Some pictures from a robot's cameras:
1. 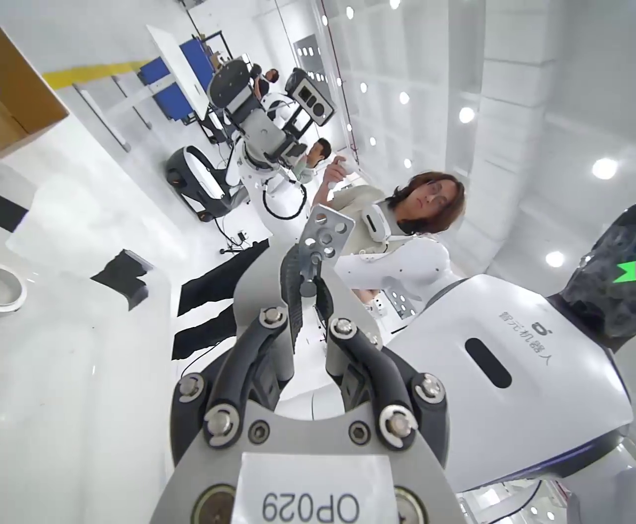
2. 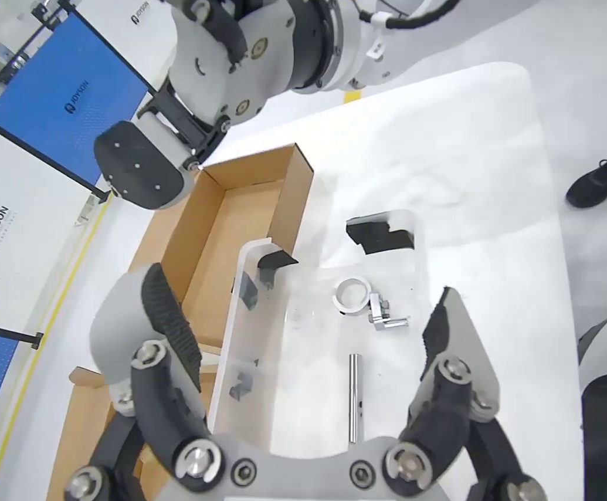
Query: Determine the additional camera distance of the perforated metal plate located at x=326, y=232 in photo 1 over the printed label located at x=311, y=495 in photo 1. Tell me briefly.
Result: That's about 0.08 m.
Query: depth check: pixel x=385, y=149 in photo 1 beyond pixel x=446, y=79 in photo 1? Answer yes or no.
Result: yes
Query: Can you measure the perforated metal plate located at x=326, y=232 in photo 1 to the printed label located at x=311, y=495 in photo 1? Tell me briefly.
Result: Approximately 0.11 m.
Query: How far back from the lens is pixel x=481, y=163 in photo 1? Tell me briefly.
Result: About 3.57 m.
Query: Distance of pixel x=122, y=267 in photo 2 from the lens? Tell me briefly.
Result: Estimated at 2.00 m.
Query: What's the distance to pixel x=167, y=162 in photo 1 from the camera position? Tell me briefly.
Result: I'd estimate 2.06 m.
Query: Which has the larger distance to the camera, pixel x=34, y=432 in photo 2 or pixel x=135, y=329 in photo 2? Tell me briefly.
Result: The more distant is pixel x=34, y=432 in photo 2.
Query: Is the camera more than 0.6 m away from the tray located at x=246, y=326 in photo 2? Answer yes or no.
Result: no
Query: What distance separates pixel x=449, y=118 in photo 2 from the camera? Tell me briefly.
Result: Pixel x=449, y=118 in photo 2 sits about 0.40 m away.
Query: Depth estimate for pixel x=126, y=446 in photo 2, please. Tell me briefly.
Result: Close to 0.07 m.
